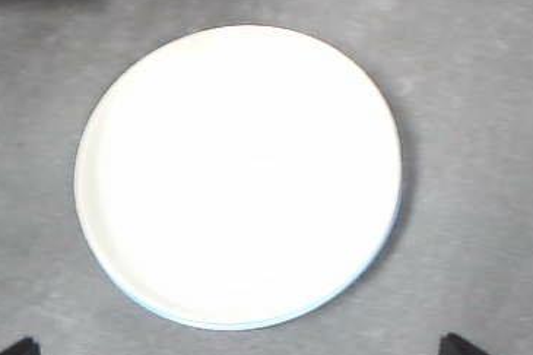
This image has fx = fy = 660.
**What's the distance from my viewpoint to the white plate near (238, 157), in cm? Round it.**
Approximately 45cm.

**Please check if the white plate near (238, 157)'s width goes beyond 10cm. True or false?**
True.

